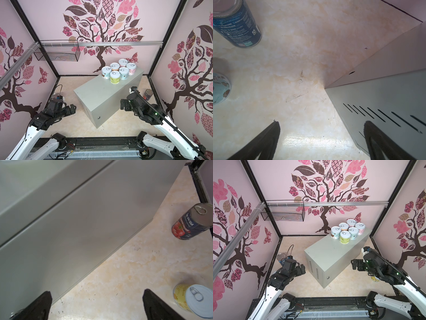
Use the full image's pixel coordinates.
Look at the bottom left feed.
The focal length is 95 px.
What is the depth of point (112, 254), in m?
0.390
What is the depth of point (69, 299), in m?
0.367
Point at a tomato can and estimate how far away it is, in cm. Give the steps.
Location: (195, 222)
Endpoints: (189, 209), (201, 232)
Span in pixels = √((201 - 189)² + (232 - 209)²) = 26 px
Real span ≈ 7.7 cm
Depth = focal length · real span / span in pixels = 95 · 7.7 / 26 = 28.1 cm
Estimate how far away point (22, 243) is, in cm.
9.5
